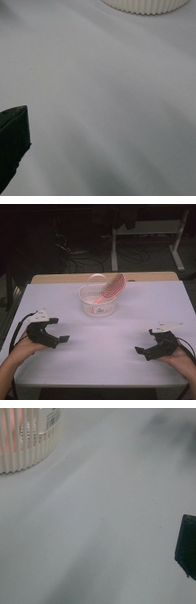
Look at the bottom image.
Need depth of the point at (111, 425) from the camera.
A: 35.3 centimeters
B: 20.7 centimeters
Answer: A: 35.3 centimeters
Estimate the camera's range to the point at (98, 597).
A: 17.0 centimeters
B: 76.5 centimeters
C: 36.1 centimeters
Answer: A: 17.0 centimeters
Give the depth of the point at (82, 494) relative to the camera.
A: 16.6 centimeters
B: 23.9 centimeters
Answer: B: 23.9 centimeters
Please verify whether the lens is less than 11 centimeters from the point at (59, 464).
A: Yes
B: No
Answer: B: No
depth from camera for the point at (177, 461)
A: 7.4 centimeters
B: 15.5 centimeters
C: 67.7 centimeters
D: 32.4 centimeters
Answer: D: 32.4 centimeters
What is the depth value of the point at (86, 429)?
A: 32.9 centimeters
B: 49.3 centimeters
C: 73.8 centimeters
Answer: A: 32.9 centimeters
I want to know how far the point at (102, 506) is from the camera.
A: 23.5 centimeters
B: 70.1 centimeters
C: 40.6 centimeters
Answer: A: 23.5 centimeters
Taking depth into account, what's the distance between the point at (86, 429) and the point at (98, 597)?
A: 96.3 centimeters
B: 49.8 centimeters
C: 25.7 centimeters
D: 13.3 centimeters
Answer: C: 25.7 centimeters
